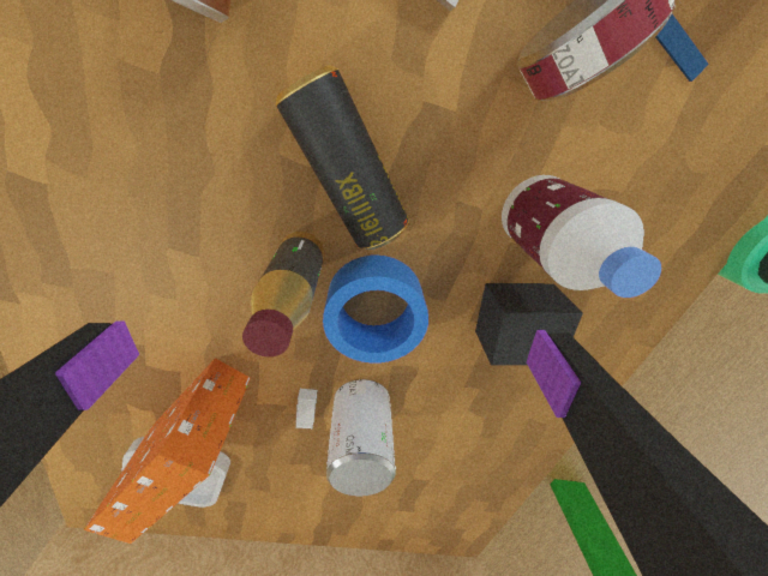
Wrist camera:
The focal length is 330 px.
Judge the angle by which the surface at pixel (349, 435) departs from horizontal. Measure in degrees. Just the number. 90
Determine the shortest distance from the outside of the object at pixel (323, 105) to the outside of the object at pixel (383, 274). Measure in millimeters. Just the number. 22
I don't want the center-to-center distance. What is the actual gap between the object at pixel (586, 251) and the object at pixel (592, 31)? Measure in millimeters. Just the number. 66
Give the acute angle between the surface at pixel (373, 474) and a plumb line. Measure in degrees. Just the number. 90
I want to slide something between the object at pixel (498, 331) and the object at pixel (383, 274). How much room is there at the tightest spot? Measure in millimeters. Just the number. 69
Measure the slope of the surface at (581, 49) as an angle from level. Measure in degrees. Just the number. 34
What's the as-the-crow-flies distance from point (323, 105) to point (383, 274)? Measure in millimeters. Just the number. 144
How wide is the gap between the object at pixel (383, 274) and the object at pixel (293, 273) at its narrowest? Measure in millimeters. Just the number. 19
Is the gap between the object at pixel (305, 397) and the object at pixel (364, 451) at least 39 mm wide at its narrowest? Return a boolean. False
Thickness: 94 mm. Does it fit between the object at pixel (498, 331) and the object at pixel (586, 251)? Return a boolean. False
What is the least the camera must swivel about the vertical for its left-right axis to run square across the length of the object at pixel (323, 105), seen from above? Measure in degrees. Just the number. 22
